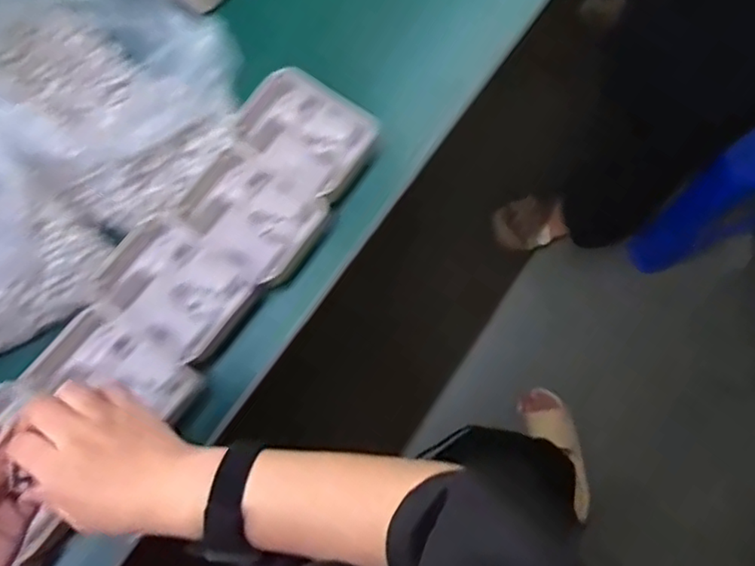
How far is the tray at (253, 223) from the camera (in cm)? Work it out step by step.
Endpoints: (202, 175), (306, 255)
Physical span ~ 13.6 cm
Span in the image = sqrt((306 - 202)**2 + (255 - 175)**2) = 131 px
Focal length ~ 600 px
Depth = focal length * physical span / span in the image = 600 * 13.6 / 131 = 62.3 cm
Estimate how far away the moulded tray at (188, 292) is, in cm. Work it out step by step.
Endpoints: (118, 245), (232, 331)
Physical span ~ 14.1 cm
Span in the image = sqrt((232 - 118)**2 + (331 - 245)**2) = 143 px
Depth = focal length * physical span / span in the image = 600 * 14.1 / 143 = 59.2 cm
